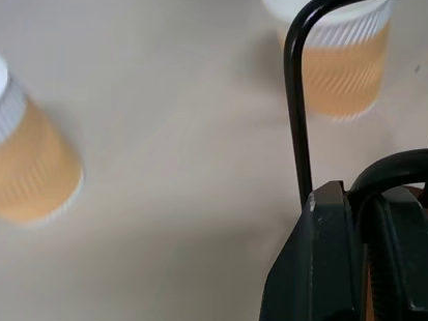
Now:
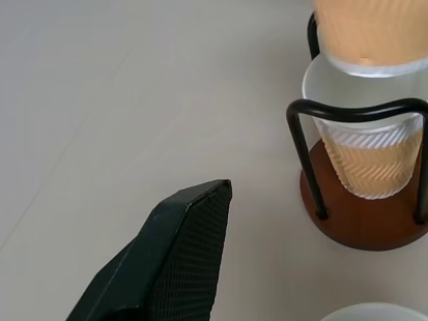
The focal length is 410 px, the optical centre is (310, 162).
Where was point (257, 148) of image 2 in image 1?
[193, 268]
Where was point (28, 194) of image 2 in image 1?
out of view
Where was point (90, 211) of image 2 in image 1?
out of view
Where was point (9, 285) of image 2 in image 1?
out of view
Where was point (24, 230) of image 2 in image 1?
out of view
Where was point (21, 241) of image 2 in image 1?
out of view
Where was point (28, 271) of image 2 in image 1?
out of view
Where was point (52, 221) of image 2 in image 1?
out of view
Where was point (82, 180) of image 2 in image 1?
out of view
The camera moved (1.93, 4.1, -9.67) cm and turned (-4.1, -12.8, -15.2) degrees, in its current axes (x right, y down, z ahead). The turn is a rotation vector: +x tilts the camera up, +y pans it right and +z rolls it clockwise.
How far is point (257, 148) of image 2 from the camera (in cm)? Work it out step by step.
Match in image 1: (193, 268)
Lens distortion: small
Corrected for the turn = (193, 268) rotated by (4.1, 12.8, 15.2) degrees = (269, 213)
Disparity in y = 213 - 148 = 65 px
Pixels from centre = 213 - 162 = 51 px
Depth = (focal length * move down - pixels from centre * move ahead) / disparity = (410 * 4.1 - 51 * (-9.67)) / 65 = (1681 - (-493.17)) / 65 = 2174.17 / 65 = 33.4 cm
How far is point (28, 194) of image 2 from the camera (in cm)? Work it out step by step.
Match in image 1: out of view, so can't triangulate
Depth ≈ 34.4 cm
